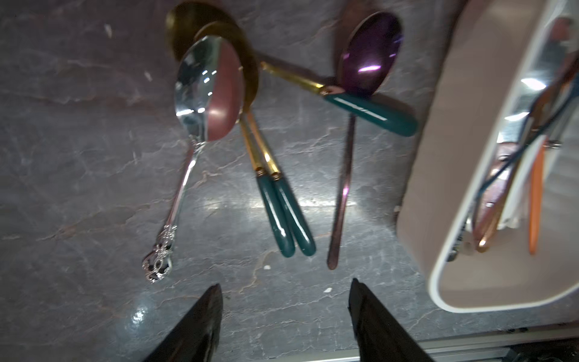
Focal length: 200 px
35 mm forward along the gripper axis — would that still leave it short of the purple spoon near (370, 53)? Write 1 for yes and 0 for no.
1
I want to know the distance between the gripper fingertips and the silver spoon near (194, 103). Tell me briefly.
110 mm, roughly.
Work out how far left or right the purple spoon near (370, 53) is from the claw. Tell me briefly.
Should be 52 mm to the right.
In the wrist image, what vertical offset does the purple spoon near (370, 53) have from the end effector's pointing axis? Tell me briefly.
Looks like 97 mm up.
